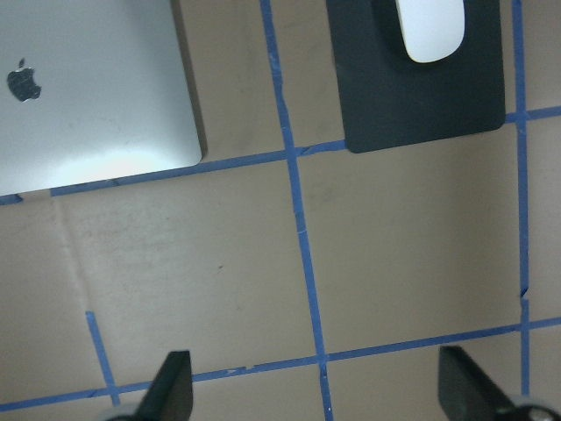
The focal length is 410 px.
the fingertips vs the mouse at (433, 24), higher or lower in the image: Lower
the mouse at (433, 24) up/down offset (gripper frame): Up: 203 millimetres
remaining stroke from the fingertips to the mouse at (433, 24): 235 millimetres
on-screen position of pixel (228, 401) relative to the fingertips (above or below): Below
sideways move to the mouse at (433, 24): Right: 125 millimetres
